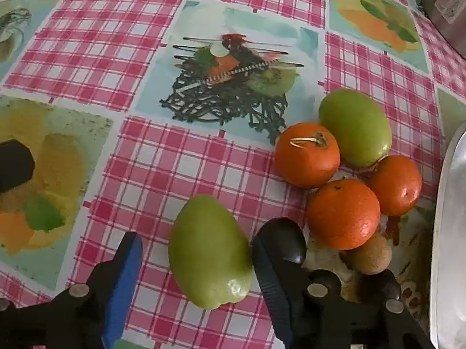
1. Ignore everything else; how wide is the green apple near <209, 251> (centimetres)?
3.7 cm
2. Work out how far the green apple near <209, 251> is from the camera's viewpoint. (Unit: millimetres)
112 mm
